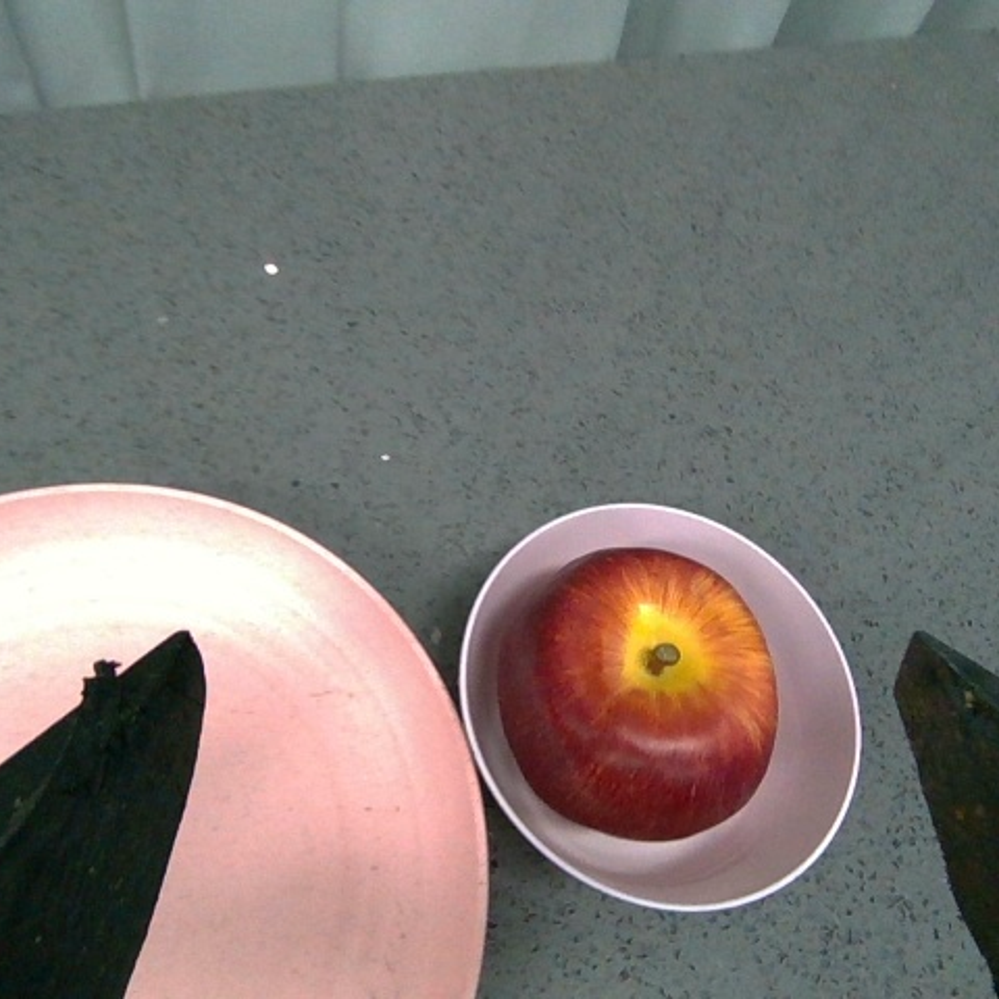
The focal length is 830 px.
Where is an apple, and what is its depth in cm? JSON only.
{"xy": [635, 667], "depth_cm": 21.5}
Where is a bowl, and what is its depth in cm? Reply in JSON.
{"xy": [746, 858], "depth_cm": 23.5}
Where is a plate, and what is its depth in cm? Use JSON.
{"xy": [329, 873], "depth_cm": 23.8}
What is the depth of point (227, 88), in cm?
41.7
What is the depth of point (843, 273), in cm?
42.0
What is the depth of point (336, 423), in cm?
32.5
